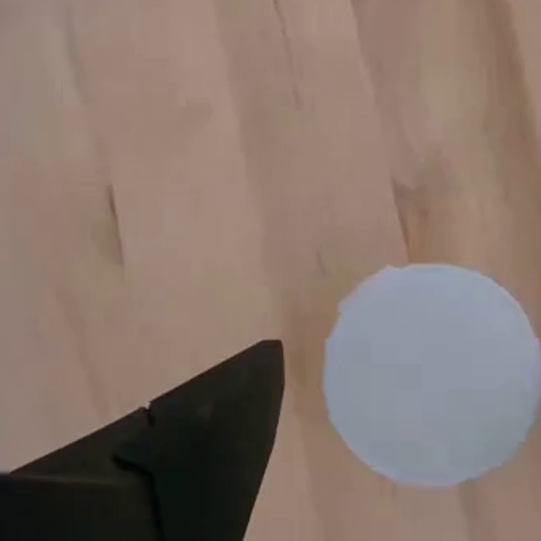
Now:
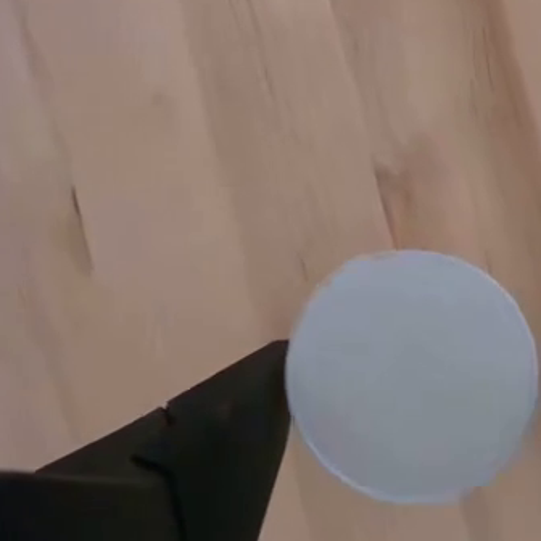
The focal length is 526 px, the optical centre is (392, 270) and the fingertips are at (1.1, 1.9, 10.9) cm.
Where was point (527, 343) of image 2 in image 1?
[537, 344]
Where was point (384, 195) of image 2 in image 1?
[400, 209]
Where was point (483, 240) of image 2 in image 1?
[491, 252]
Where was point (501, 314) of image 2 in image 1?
[510, 323]
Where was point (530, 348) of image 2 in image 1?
[540, 348]
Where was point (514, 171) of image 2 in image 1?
[521, 190]
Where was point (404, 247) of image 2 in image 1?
[418, 256]
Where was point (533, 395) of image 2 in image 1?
[537, 394]
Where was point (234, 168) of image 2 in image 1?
[261, 177]
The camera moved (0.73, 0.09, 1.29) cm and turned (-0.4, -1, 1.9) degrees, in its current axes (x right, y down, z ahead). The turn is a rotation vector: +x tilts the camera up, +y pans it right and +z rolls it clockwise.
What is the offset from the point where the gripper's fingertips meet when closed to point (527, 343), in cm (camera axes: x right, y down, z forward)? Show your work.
In image 1: (537, 344)
Lens distortion: small
Without the rotation = (537, 344) rotated by (0.4, 1, -1.9) degrees = (549, 336)
Parallax in x = 549 - 527 = 22 px
Pixels from centre = 549 - 392 = 157 px
Depth = (focal length * move right - pixels from centre * move ahead) / parallax = (526 * 0.73 - 157 * 1.29) / 22 = (383.98 - 202.53) / 22 = 181.45 / 22 = 8.2 cm
Right of the camera = (x - centre x) * depth / focal length = (527 - 392) * 8.2 / 526 = 2.1 cm
Down from the camera = (y - centre y) * depth / focal length = (343 - 270) * 8.2 / 526 = 1.1 cm
From the fingertips = (right, down, depth) - fingertips = (2.1, 1.1, 8.2) - (1.1, 1.9, 10.9) = (1.0, -0.8, -2.7) cm
If I closed now, would that point be between the fingertips? maybe
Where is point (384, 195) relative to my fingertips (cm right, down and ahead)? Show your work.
In image 1: (400, 209)
Lens distortion: small
Without the rotation = (400, 209) rotated by (0.4, 1, -1.9) degrees = (407, 205)
Parallax in x = 407 - 384 = 23 px
Pixels from centre = 407 - 392 = 15 px
Depth = (focal length * move right - pixels from centre * move ahead) / parallax = (526 * 0.73 - 15 * 1.29) / 23 = (383.98 - 19.35) / 23 = 364.63 / 23 = 15.9 cm
Right of the camera = (x - centre x) * depth / focal length = (384 - 392) * 15.9 / 526 = -0.2 cm
Down from the camera = (y - centre y) * depth / focal length = (195 - 270) * 15.9 / 526 = -2.3 cm
From the fingertips = (right, down, depth) - fingertips = (-0.2, -2.3, 15.9) - (1.1, 1.9, 10.9) = (-1.3, -4.2, 5.0) cm
If I closed now, would that point be between the fingertips? no
